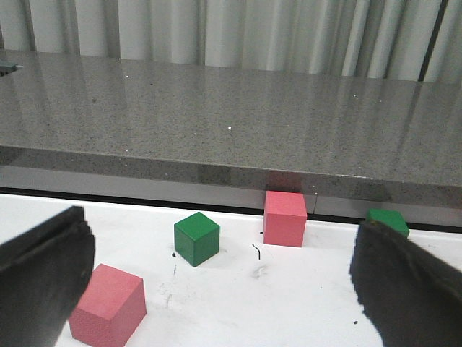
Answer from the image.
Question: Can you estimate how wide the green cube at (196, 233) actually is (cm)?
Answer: Looks like 7.4 centimeters.

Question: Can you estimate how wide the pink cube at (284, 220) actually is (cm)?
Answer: Looks like 6.0 centimeters.

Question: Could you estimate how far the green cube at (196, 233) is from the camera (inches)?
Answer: About 19.4 inches.

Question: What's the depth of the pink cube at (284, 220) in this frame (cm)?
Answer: Roughly 52.6 centimeters.

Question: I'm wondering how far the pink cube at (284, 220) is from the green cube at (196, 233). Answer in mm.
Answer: My estimate is 132 millimeters.

